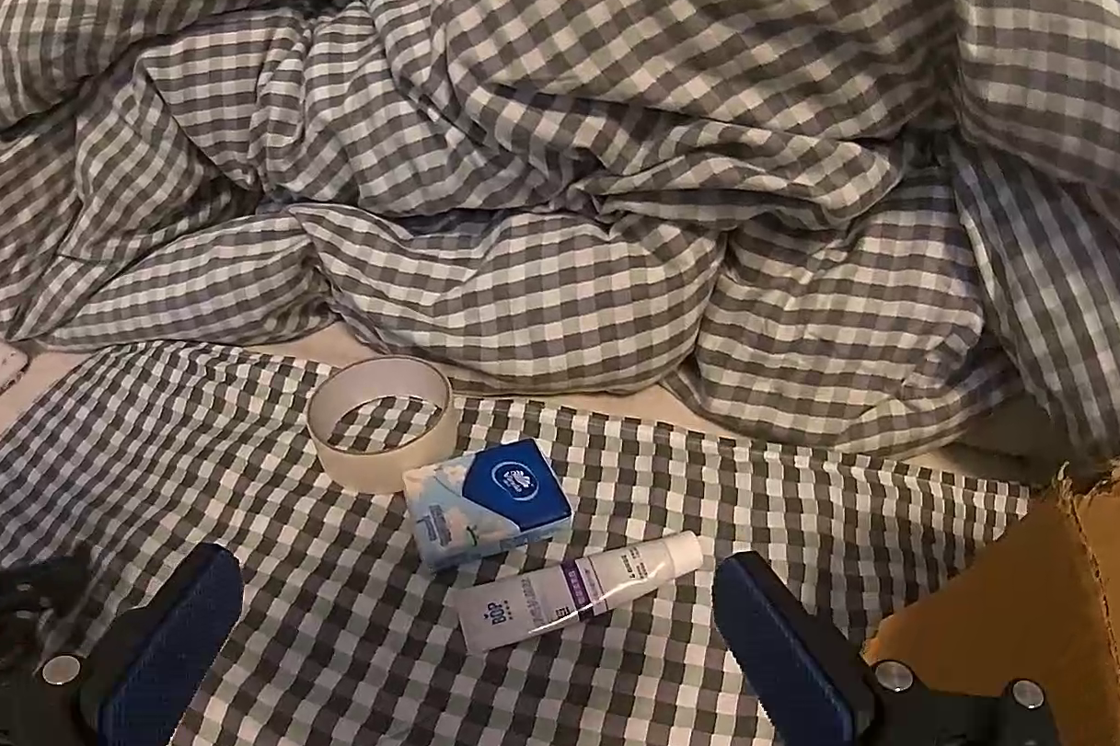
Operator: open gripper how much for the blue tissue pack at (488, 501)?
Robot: I'd put it at 2.9 inches.
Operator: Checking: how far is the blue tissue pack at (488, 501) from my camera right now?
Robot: I'd say 10.5 inches.
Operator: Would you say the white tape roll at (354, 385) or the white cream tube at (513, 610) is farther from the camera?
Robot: The farther one is the white tape roll.
